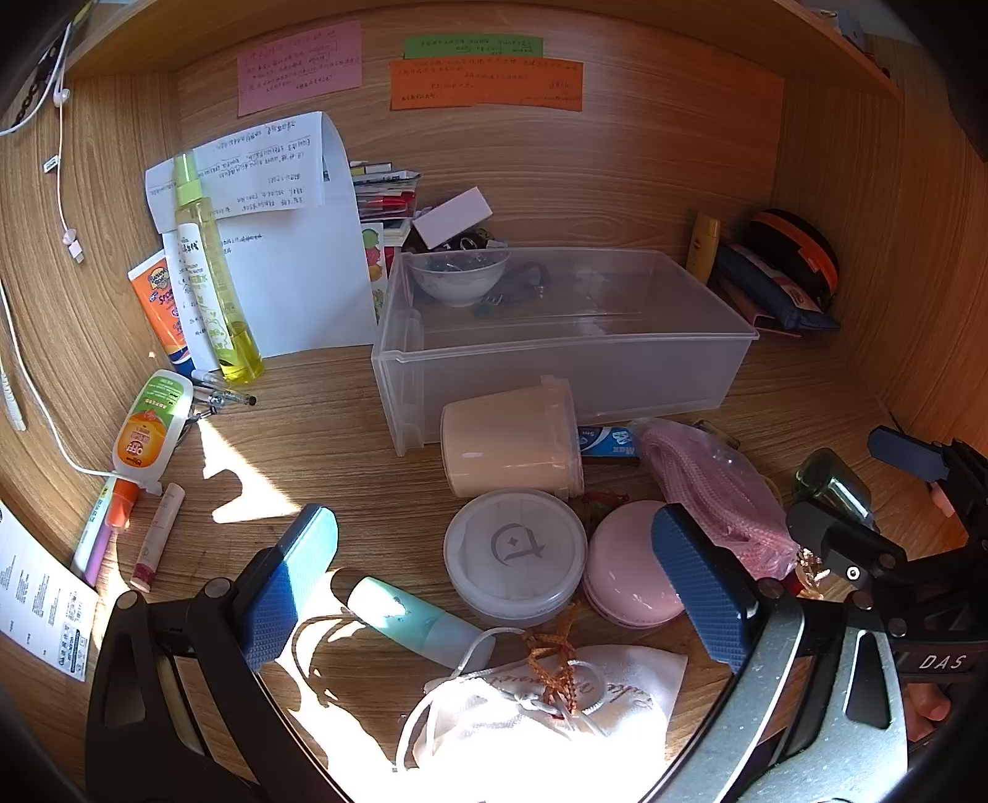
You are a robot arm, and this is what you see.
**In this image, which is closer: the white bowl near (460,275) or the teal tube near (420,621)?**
The teal tube is closer to the camera.

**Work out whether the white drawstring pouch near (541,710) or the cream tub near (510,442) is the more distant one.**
The cream tub is further.

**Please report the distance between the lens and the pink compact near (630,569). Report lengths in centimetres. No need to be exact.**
Roughly 15 cm.

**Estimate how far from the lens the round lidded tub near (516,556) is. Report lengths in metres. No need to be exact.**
Looks like 0.16 m.

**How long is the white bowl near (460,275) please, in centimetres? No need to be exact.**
Looks like 8 cm.

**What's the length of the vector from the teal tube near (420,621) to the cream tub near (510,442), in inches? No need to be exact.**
Straight line: 4 in.

